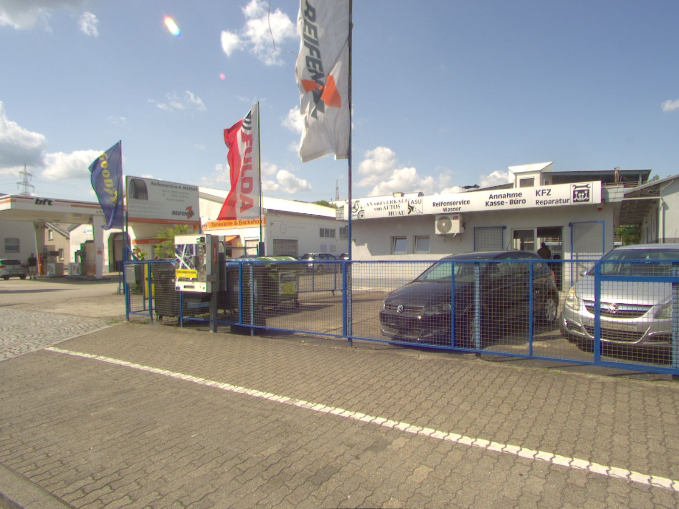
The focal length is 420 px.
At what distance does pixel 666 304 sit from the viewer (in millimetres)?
4733

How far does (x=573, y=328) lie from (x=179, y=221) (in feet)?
30.2

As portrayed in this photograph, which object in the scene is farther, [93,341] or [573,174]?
[573,174]

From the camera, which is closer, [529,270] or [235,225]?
[529,270]

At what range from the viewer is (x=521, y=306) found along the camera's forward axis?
4848 millimetres

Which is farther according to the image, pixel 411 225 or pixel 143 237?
pixel 143 237

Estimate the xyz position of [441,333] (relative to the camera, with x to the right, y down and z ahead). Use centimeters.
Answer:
(150, 111, 602)

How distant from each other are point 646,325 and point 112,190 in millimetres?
18756

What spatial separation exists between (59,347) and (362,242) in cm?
1160

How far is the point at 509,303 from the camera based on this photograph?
492 cm

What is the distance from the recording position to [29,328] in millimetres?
9079

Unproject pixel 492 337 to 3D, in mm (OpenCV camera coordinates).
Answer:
(2665, 1383, 7076)

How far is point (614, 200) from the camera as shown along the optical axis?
11619 mm

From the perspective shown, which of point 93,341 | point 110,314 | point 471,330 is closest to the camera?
point 471,330

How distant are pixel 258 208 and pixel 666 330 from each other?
1101 centimetres

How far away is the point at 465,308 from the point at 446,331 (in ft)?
2.73

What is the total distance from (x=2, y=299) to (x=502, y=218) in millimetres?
17784

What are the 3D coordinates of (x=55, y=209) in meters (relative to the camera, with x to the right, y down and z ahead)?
(-17.39, -2.66, 26.82)

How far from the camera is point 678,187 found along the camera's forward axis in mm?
25996

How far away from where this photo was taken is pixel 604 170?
6516 cm

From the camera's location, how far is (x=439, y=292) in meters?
5.51

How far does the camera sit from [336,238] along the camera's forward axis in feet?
123

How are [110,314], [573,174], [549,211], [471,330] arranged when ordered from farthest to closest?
[573,174] → [549,211] → [110,314] → [471,330]
